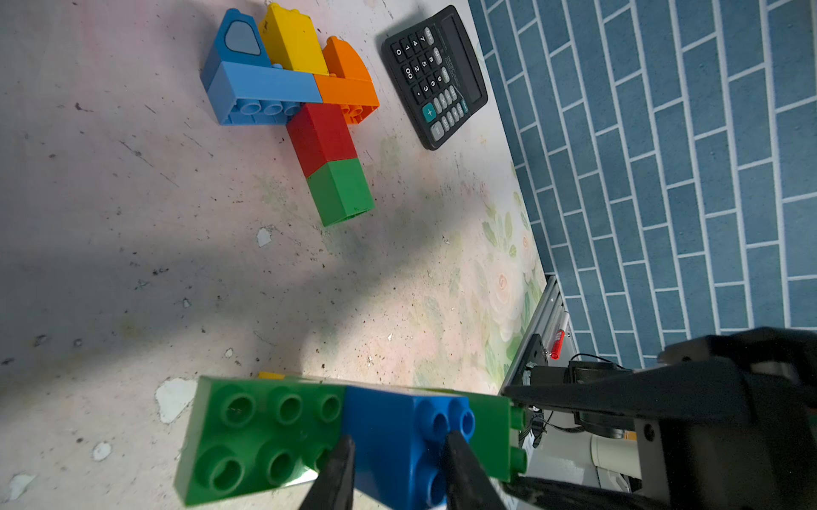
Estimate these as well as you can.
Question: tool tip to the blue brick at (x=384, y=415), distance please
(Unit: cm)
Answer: 0.8 centimeters

